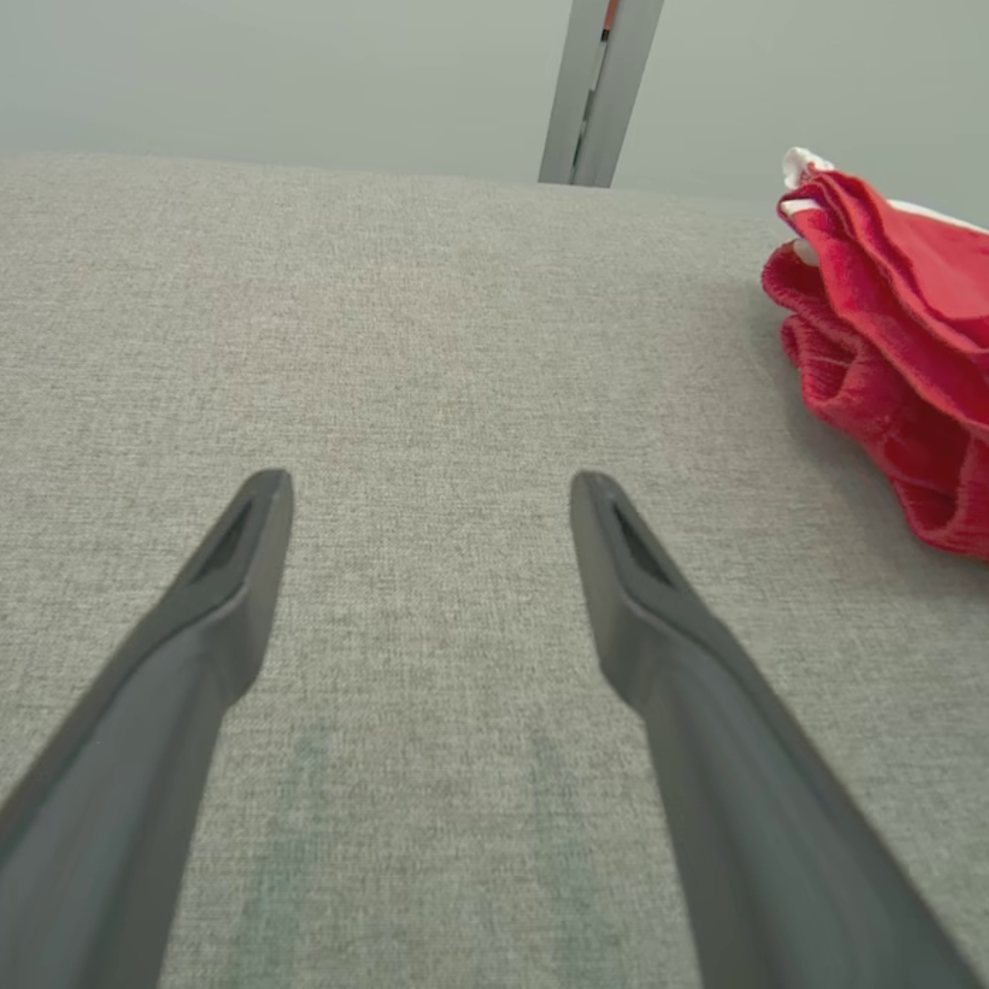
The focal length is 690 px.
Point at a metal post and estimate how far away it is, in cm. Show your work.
Position in the image: (602, 65)
Opposite edges: (559, 65), (640, 82)
Size in pixels = sqrt((640 - 559)^2 + (82 - 65)^2) = 83 px
Real size ≈ 7.6 cm
Distance from the camera = focal length * real size / size in pixels = 690 * 7.6 / 83 = 63.2 cm
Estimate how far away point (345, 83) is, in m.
0.605
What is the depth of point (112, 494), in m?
0.183
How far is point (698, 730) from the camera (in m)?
0.068
